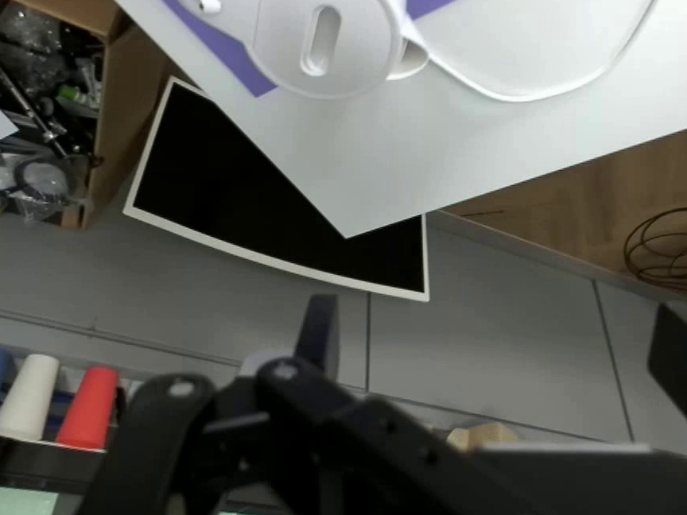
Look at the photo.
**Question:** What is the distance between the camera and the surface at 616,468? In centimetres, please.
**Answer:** Looks like 8.9 cm.

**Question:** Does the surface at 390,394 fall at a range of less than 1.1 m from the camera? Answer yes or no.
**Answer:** no

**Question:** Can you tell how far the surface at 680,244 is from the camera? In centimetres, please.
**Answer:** 198.4 cm or so.

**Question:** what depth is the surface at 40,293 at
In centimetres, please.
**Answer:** Somewhere near 122.7 cm.

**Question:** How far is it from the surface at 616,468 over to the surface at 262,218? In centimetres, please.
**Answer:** 130.1 cm or so.

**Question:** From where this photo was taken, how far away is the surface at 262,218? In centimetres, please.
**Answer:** I'd estimate 136.4 cm.

